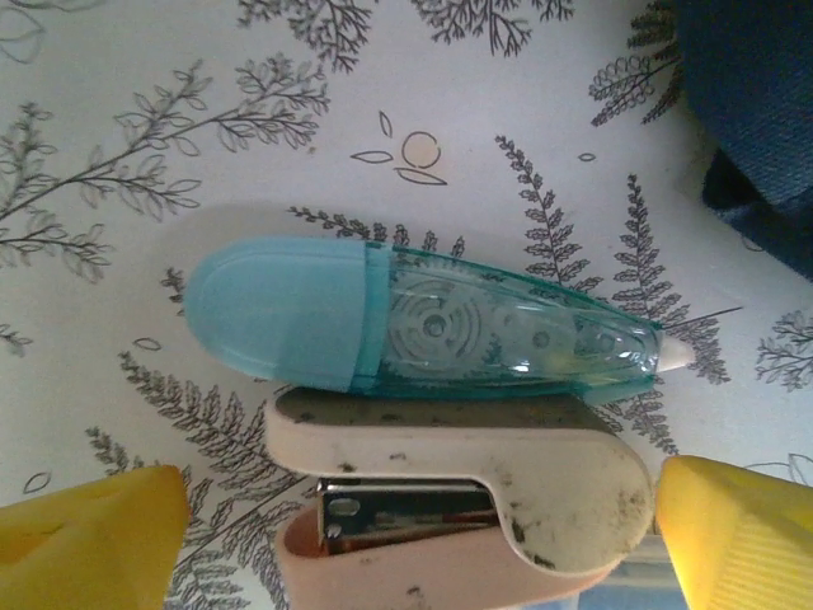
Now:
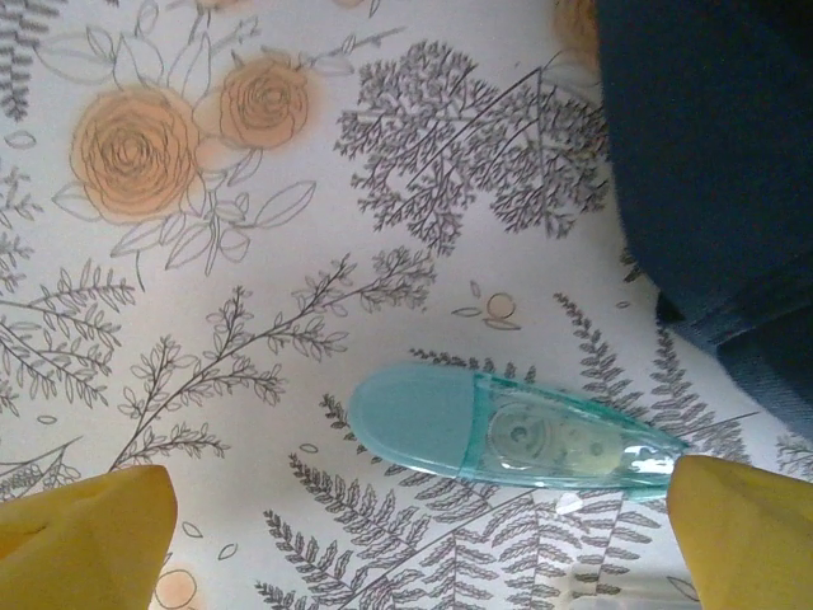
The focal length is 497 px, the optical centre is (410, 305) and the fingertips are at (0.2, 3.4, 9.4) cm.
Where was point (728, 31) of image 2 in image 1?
out of view
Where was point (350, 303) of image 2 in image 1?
[203, 137]
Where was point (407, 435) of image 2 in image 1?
[272, 336]
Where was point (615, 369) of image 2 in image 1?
[570, 245]
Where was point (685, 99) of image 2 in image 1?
out of view
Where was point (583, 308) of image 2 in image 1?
[533, 159]
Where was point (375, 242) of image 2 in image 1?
[240, 44]
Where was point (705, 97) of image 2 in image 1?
out of view
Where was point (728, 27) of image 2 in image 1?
out of view
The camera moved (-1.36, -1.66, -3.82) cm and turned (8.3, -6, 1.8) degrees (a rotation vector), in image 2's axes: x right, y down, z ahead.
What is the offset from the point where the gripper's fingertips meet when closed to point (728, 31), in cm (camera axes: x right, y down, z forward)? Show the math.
In image 1: out of view, so can't triangulate
Estimated depth ≈ 8.6 cm
Right of the camera = (x - centre x) · depth / focal length = (728 - 410) · 8.6 / 497 = 5.5 cm
Down from the camera = (y - centre y) · depth / focal length = (31 - 305) · 8.6 / 497 = -4.7 cm
From the fingertips = (right, down, depth) - fingertips = (5.5, -4.7, 8.6) - (0.2, 3.4, 9.4) = (5.3, -8.1, -0.8) cm
If I closed now, would that point be between the fingertips? no
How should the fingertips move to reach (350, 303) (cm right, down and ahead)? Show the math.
In image 1: (203, 137)
Lens distortion: small
Corrected for the turn = (203, 137) rotated by (-8.3, 6, -1.8) degrees = (264, 224)
Shift in x = 264 - 350 = -86 px
Pixels from centre = 264 - 410 = -146 px
Depth = (focal length · move right - pixels from centre · move ahead) / shift = (497 · (-1.36) - (-146) · (-3.82)) / (-86) = (-675.92 - 557.72) / (-86) = -1233.64 / (-86) = 14.3 cm
Right of the camera = (x - centre x) · depth / focal length = (350 - 410) · 14.3 / 497 = -1.7 cm
Down from the camera = (y - centre y) · depth / focal length = (303 - 305) · 14.3 / 497 = -0.1 cm
From the fingertips = (right, down, depth) - fingertips = (-1.7, -0.1, 14.3) - (0.2, 3.4, 9.4) = (-1.9, -3.5, 4.9) cm
If I closed now, would that point be between the fingertips? no
